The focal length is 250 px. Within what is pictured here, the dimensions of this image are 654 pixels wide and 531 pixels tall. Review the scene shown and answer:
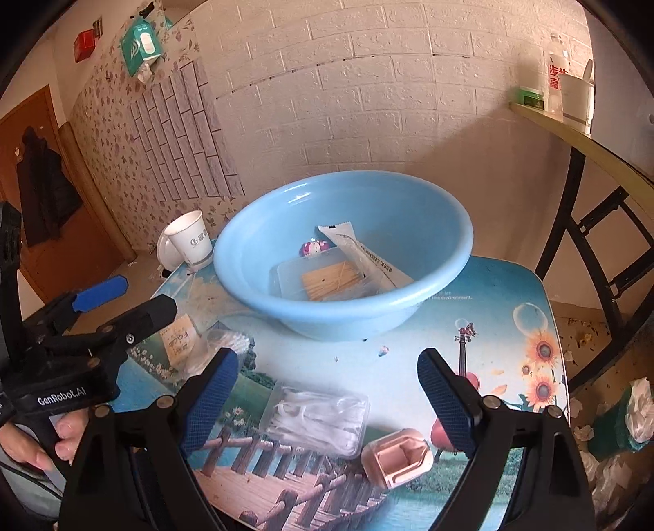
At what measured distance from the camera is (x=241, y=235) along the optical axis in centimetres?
27.6

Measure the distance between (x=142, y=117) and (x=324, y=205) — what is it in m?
1.158

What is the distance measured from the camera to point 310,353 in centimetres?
24.4

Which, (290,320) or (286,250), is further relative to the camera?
(286,250)

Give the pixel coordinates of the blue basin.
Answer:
(348, 323)

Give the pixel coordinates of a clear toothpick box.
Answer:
(327, 280)

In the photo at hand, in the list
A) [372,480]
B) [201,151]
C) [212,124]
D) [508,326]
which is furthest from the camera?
[201,151]

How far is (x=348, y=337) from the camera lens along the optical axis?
229mm

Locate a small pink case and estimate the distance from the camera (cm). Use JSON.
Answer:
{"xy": [399, 458], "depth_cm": 13.8}

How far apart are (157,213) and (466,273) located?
5.246 feet

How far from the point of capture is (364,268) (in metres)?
0.278

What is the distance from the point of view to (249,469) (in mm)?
161

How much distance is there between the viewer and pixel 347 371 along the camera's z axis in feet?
0.731

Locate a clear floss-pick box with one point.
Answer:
(319,417)

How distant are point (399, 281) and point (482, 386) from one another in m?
0.137

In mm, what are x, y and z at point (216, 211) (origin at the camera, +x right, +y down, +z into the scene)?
(-516, -320, 1044)

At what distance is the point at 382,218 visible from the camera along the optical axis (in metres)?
0.332

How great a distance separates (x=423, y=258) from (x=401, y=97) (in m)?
0.499

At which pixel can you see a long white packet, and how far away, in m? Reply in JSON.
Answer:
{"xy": [368, 257], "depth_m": 0.286}

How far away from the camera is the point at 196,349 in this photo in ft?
0.786

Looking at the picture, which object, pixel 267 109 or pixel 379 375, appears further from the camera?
pixel 267 109

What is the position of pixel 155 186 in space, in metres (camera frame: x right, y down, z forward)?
(-0.941, -0.517, 1.063)
